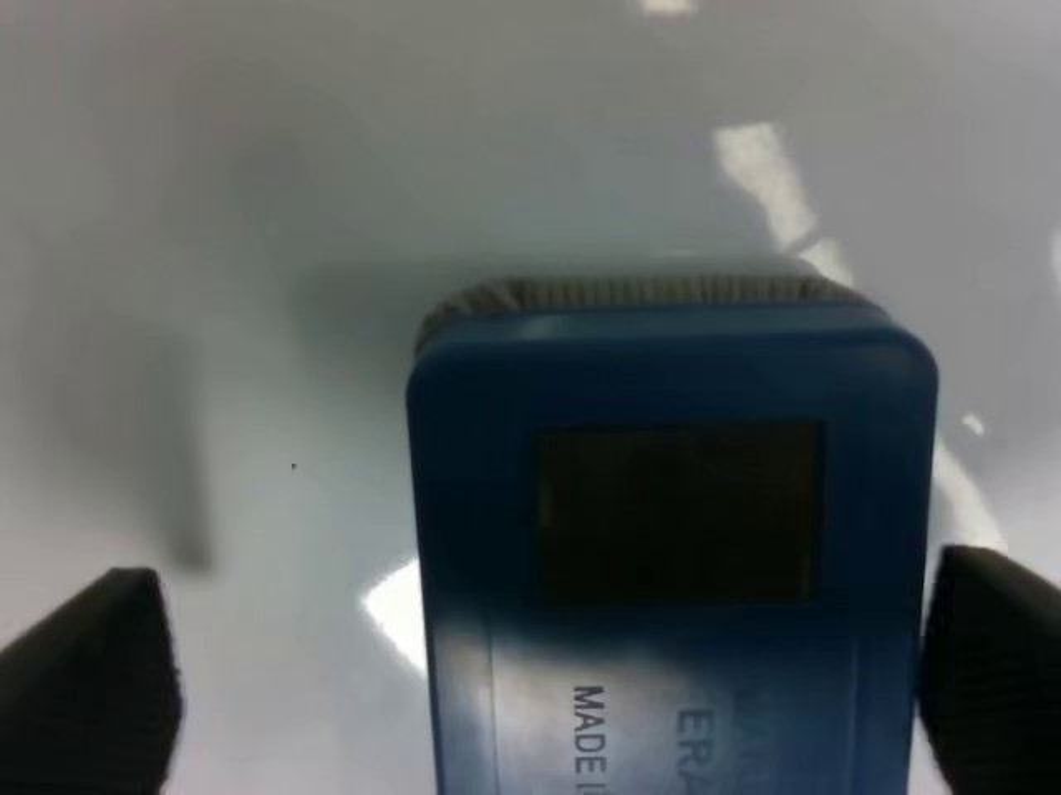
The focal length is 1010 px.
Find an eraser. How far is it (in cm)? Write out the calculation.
Location: (673, 530)
Endpoints: (418, 535), (925, 535)
Size in pixels = 925 - 418 = 507 px
Real size ≈ 5.4 cm
Depth = focal length · real size / size in pixels = 1010 · 5.4 / 507 = 10.8 cm
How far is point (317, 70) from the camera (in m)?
0.12
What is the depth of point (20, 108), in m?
0.12
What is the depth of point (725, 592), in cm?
10.9
